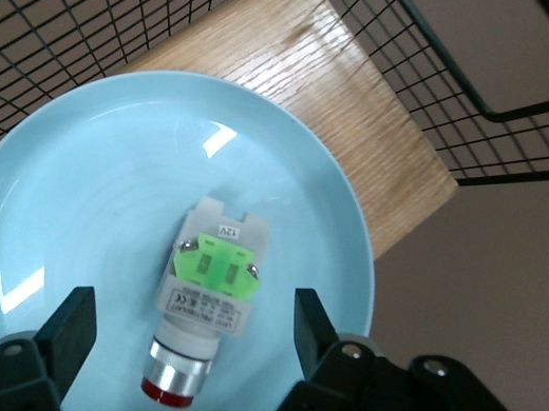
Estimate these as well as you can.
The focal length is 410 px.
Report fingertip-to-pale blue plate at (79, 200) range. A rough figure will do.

3 inches

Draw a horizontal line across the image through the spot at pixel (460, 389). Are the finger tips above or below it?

above

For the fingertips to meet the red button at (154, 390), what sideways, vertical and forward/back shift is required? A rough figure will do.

left 1 inch / down 1 inch / back 0 inches

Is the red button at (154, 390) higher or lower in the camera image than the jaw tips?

lower

